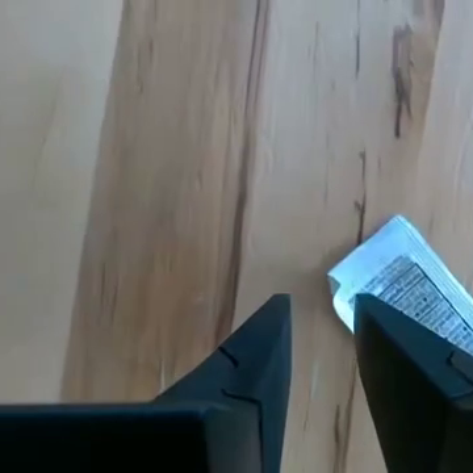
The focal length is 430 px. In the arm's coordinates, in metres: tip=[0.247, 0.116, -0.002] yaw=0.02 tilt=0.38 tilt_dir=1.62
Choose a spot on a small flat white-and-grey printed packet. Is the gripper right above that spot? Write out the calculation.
Small flat white-and-grey printed packet: pixel (426, 301)
Where the gripper would land: (327, 306)
Offset right in the picture ~ 0.026 m
Offset up in the picture ~ 0.002 m
Picture right, in the arm's axes = (cos(yaw), sin(yaw)) = (cos(0.02), sin(0.02)) = (1.000, 0.020)
Picture up, in the arm's axes = (-sin(yaw), cos(yaw)) = (-0.020, 1.000)
Move = offset right * picture right + offset up * picture up = 0.026 * (1.000, 0.020) + 0.002 * (-0.020, 1.000) = (0.026, 0.003) m
Target = tip + move = (0.247, 0.116) + (0.026, 0.003) = (0.273, 0.119) m
Distance to move = sqrt(0.026**2 + 0.003**2) = 0.026 m
Lined up (within 0.02 m)? 0.026 >= 0.02, so no
